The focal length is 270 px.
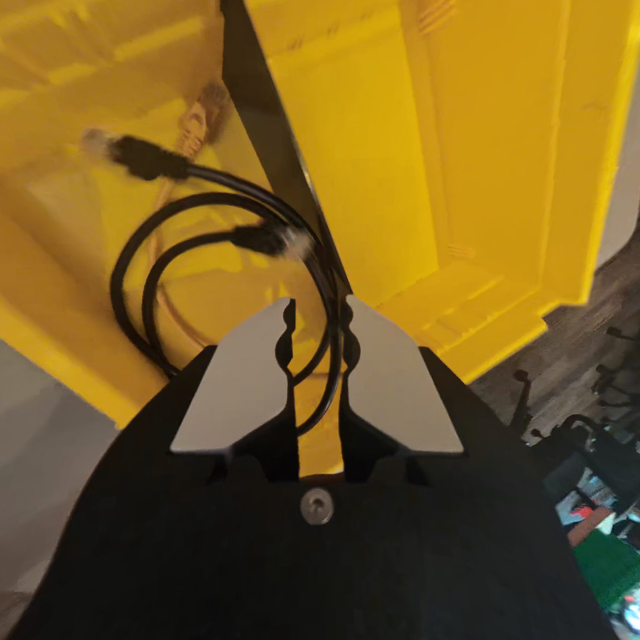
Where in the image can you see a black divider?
(270, 138)

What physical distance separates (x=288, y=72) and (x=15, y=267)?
17.5 cm

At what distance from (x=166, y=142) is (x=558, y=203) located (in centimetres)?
23.2

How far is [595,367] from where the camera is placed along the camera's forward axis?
2106mm

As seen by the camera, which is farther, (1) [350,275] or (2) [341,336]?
(1) [350,275]

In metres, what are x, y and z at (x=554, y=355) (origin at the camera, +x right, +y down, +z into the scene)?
(1.578, 0.238, 1.804)

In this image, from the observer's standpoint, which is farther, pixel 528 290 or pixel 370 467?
pixel 528 290

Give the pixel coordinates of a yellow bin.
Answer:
[381,156]

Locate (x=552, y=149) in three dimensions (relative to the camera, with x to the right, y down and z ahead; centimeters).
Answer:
(13.1, -9.6, 15.1)

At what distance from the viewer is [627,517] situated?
99.32 inches

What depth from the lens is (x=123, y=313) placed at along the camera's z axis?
0.557 ft

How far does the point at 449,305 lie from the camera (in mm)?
218

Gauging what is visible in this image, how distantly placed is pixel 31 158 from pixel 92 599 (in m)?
0.18

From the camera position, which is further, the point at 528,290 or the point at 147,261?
the point at 528,290

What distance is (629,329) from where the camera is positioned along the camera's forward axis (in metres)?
2.05

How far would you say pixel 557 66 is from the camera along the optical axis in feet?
0.43

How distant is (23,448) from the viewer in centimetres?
18.9

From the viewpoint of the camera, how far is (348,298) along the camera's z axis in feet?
0.40

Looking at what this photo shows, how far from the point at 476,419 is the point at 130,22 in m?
0.15
